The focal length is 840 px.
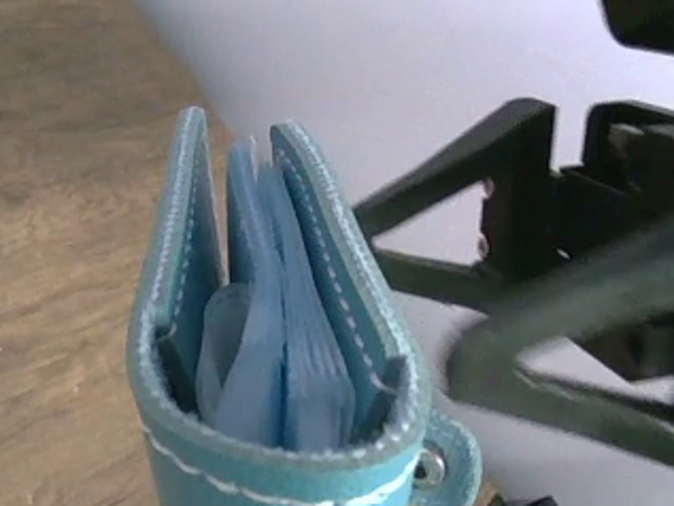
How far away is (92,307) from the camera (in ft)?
1.80

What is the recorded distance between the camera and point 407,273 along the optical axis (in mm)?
248

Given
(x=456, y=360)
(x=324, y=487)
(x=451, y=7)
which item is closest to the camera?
(x=324, y=487)

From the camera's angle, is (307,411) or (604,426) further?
(604,426)

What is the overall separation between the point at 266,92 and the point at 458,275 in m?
0.58

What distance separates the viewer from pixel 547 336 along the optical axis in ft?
0.55

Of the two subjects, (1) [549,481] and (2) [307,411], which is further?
(1) [549,481]

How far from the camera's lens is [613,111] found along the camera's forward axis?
257 mm

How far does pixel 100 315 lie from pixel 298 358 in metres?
0.50

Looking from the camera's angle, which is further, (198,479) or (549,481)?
(549,481)

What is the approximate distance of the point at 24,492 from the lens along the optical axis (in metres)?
0.44

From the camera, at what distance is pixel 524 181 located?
0.26 metres

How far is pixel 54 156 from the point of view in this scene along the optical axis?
0.60 m

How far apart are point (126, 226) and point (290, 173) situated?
0.54m

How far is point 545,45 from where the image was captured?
0.68 metres

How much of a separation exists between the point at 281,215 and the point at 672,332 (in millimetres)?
162

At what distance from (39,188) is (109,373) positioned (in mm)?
146

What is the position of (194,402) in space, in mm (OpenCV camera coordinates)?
(-13, 13, 72)

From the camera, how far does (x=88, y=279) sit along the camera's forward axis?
0.56 metres

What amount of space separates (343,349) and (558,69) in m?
0.65

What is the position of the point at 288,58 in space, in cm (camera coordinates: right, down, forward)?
(-4.6, -17.6, 79.0)

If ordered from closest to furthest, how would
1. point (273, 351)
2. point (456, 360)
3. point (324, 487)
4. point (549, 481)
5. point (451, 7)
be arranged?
point (324, 487)
point (273, 351)
point (456, 360)
point (451, 7)
point (549, 481)

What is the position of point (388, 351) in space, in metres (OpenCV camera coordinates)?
(0.004, 0.008, 0.065)
